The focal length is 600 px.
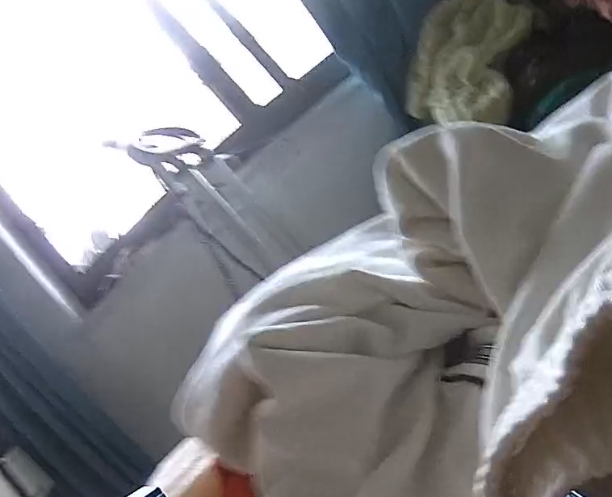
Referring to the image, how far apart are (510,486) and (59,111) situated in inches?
72.75

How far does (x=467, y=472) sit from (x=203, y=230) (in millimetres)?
1298

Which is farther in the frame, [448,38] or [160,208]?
[160,208]

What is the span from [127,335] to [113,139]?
23.34 inches

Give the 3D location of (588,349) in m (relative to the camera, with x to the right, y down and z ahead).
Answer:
(0.085, 0.029, 0.166)

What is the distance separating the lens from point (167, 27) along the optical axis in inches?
66.79

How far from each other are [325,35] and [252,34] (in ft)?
1.004

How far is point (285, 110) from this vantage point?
168.6cm

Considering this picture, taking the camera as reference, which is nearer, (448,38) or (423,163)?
(423,163)

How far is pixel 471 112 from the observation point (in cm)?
118.2

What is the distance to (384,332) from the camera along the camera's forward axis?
35.6cm

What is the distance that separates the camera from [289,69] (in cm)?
170.7

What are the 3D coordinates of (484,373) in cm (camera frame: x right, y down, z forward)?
(9.6, 6.6, 31.0)

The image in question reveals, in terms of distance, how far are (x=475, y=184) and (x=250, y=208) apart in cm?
127.3

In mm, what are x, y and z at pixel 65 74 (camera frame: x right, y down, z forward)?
(-746, -560, 1729)

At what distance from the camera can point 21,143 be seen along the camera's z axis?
5.736 feet

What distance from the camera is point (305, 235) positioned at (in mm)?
1626

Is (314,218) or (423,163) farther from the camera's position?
(314,218)

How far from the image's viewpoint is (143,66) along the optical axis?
1730 mm

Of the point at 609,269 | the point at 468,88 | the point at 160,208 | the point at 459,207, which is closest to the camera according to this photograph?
the point at 609,269

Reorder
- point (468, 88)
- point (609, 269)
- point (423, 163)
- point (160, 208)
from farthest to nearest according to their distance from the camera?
point (160, 208), point (468, 88), point (423, 163), point (609, 269)

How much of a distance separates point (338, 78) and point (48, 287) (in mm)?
1018

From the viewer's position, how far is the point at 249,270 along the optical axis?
5.097 feet
